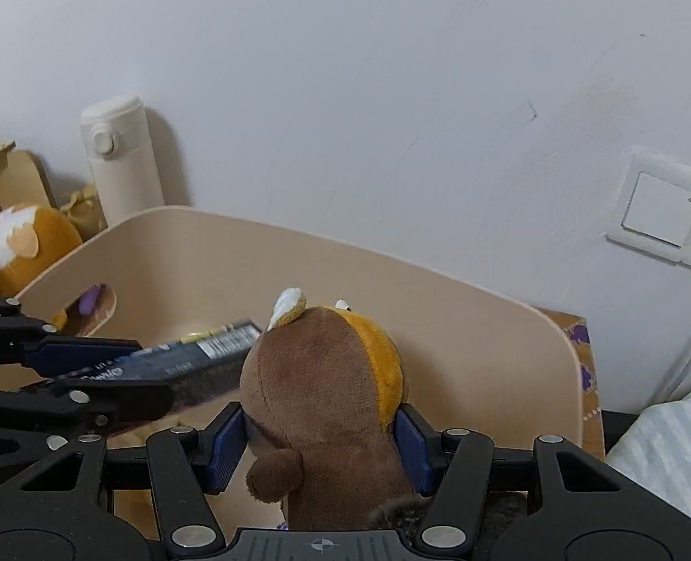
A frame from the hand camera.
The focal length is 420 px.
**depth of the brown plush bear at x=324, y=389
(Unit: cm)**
roughly 12.5 centimetres

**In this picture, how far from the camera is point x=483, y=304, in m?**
roughly 0.211 metres

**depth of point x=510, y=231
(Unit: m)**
roughly 0.350 metres

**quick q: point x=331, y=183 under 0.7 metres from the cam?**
yes

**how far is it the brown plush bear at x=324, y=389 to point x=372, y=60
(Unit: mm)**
roughly 267 millimetres

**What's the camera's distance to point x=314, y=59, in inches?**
roughly 12.0 inches

